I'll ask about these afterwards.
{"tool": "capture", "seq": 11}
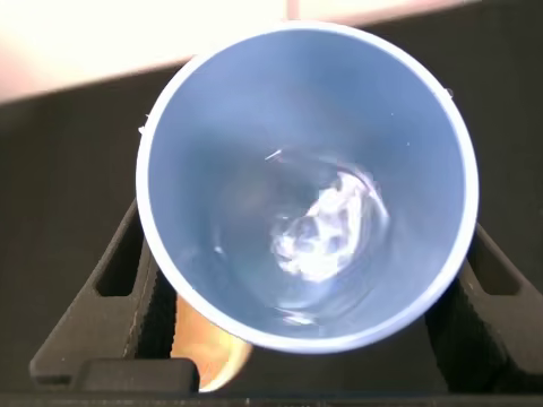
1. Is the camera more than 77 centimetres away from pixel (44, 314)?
no
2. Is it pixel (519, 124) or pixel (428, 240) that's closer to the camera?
pixel (428, 240)
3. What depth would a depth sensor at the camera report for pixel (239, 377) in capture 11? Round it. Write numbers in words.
thirty-one centimetres
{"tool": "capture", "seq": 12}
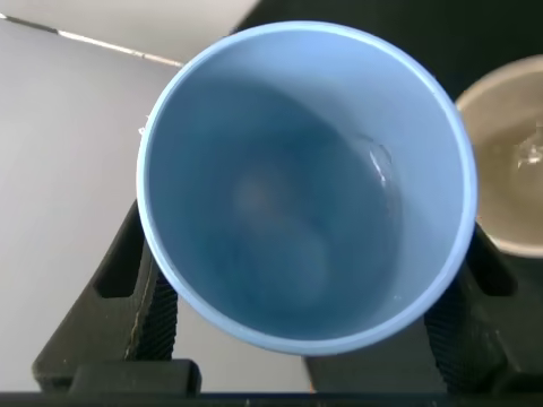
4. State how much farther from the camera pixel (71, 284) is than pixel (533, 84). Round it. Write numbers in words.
sixteen centimetres
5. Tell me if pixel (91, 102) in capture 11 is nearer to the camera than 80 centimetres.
yes
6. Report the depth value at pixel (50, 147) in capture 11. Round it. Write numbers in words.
forty centimetres
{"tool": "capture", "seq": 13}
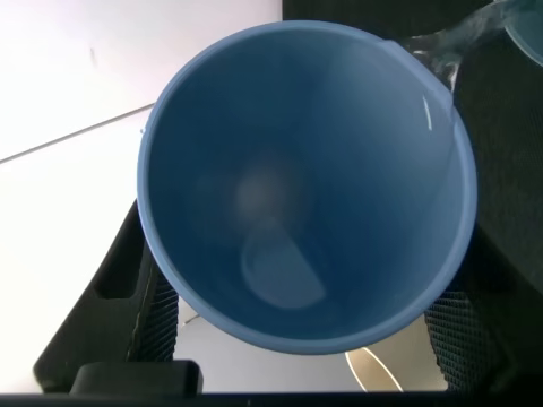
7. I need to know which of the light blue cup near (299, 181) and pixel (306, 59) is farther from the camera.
the light blue cup near (299, 181)
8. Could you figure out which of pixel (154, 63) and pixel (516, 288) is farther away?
pixel (154, 63)
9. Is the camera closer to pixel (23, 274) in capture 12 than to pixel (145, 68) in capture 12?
yes
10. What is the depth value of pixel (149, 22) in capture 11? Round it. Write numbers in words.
thirty-eight centimetres
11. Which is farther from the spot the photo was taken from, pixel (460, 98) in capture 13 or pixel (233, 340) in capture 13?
pixel (233, 340) in capture 13
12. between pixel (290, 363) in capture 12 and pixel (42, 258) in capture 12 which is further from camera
pixel (290, 363) in capture 12
